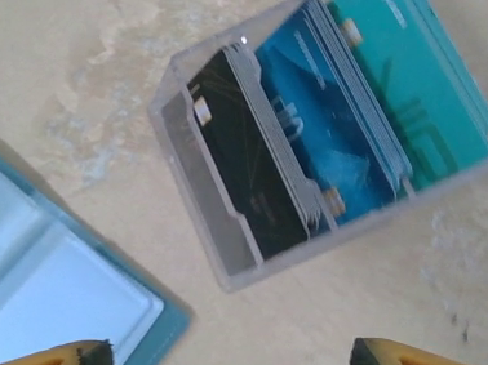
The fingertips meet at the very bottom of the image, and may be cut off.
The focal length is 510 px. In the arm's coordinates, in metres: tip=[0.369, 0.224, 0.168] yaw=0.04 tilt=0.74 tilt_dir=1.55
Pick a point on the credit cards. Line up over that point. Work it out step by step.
Credit cards: at (315, 112)
Going straight down, the gripper lands at: (217, 337)
Error right in the image ≈ 0.040 m
Error up in the image ≈ 0.093 m
Image right, in the arm's axes = (cos(yaw), sin(yaw)) = (cos(0.04), sin(0.04)) = (0.999, 0.040)
Image up, in the arm's axes = (-sin(yaw), cos(yaw)) = (-0.040, 0.999)
Move = error right * image right + error up * image up = 0.040 * (0.999, 0.040) + 0.093 * (-0.040, 0.999) = (0.036, 0.095) m
Goal = tip + move = (0.369, 0.224) + (0.036, 0.095) = (0.405, 0.319) m
Length of the move = sqrt(0.036^2 + 0.095^2) = 0.102 m
Lined up before moving (within 0.02 m)? 0.102 >= 0.02, so no
